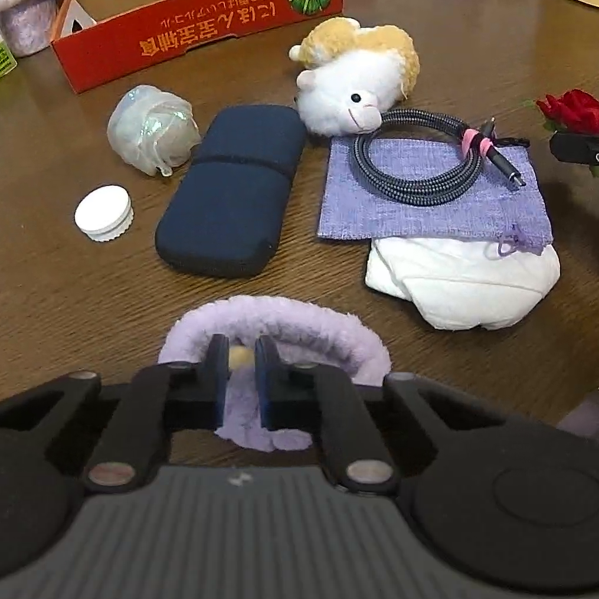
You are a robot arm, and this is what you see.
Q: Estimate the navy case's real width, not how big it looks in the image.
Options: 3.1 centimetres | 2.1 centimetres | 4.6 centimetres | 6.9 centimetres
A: 6.9 centimetres
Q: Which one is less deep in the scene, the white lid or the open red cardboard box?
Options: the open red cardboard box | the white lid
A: the white lid
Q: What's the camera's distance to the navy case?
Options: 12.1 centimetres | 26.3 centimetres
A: 26.3 centimetres
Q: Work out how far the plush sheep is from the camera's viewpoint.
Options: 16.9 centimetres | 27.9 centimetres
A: 27.9 centimetres
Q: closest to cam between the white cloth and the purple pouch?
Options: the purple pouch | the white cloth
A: the white cloth
